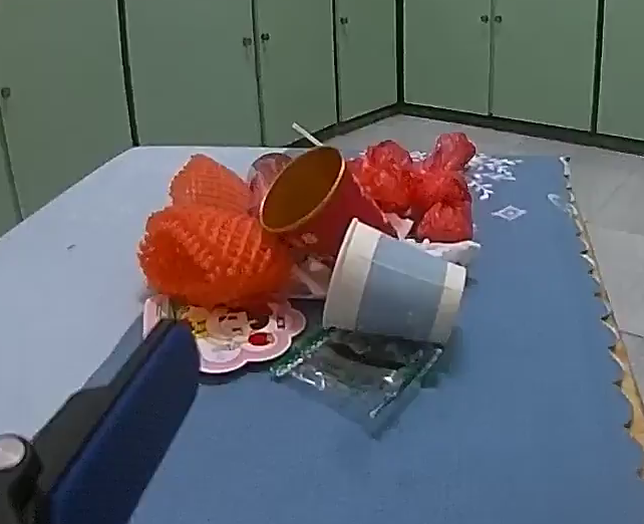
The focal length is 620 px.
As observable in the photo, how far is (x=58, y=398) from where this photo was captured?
366 millimetres

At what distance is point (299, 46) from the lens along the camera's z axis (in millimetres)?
2213

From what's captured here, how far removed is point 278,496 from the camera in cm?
29.2

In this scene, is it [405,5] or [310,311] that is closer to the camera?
[310,311]

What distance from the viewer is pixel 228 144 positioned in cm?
210.0

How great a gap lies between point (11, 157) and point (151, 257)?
4.548 ft

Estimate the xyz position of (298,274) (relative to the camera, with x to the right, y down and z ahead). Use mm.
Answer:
(-16, 9, 426)

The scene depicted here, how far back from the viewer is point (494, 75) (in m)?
2.404

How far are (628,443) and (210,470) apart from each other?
0.221m

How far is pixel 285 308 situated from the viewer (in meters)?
0.433

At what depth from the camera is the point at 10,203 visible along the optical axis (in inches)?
63.49

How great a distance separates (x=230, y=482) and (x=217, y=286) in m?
0.138

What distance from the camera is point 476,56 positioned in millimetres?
2427

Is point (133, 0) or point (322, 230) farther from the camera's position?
point (133, 0)

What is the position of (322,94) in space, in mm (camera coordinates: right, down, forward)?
(-7, -655, 2381)

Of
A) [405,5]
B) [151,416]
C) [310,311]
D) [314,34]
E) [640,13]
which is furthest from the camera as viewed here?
[405,5]

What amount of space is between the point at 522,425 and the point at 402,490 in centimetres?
7.9

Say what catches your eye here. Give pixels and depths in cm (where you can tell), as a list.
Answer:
- clear plastic wrapper (362, 367)
- red paper cup (317, 198)
- pink printed card (247, 338): 39.8 cm
- pale blue paper cup (395, 282): 35.9 cm
